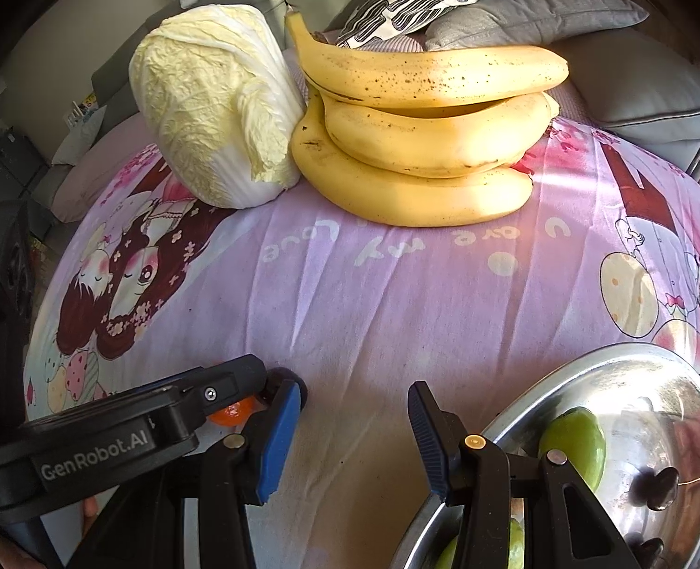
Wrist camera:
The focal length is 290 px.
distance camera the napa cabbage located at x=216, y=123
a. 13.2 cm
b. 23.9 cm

a. 13.2 cm

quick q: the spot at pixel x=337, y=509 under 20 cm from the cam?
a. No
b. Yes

b. Yes

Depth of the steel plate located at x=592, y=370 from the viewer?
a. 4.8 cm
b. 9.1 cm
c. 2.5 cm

b. 9.1 cm

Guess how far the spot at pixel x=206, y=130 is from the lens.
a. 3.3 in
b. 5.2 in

b. 5.2 in

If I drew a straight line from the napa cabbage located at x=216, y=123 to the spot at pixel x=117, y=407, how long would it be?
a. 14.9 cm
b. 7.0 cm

a. 14.9 cm

